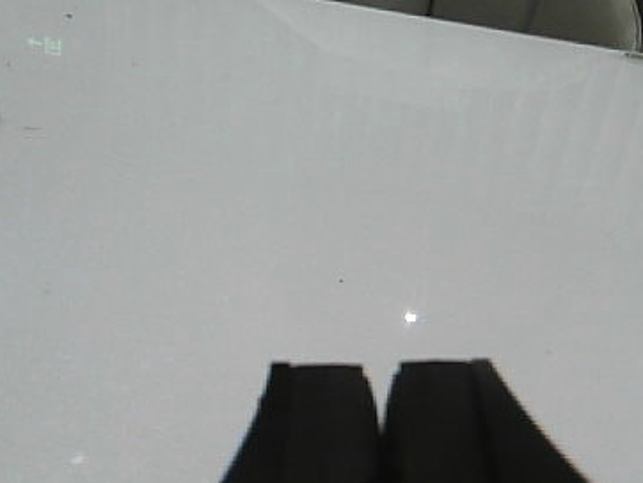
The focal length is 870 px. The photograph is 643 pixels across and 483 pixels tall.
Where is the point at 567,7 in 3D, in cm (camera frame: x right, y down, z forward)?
(26.7, -25.4, 92.8)

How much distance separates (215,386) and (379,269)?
0.412 ft

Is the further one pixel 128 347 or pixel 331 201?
pixel 331 201

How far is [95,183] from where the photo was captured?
0.50 metres

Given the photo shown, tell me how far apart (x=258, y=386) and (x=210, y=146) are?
8.88 inches

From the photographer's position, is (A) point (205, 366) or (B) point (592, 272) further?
(B) point (592, 272)

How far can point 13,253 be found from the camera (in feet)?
1.44

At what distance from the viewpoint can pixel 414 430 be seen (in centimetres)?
9.8

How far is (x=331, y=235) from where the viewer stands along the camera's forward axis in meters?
0.48

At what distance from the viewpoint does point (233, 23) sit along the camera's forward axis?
0.77 m

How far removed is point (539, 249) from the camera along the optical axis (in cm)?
50.0

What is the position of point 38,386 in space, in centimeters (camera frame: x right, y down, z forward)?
(-11.3, 5.7, 36.2)

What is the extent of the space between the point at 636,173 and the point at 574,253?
0.14m

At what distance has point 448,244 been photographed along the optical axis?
19.42 inches

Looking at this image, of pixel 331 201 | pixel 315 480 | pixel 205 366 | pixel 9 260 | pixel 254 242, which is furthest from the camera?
pixel 331 201

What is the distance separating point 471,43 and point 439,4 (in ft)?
0.72

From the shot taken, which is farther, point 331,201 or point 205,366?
point 331,201

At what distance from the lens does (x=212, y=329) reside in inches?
15.91

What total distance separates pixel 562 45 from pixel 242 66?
34.8cm

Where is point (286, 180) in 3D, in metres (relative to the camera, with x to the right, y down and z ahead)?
(-0.021, -0.038, 0.536)

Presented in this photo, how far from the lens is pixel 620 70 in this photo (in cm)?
81.0

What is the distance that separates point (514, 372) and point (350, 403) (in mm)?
315

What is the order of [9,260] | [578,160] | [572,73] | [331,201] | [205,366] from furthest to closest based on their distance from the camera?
[572,73] → [578,160] → [331,201] → [9,260] → [205,366]
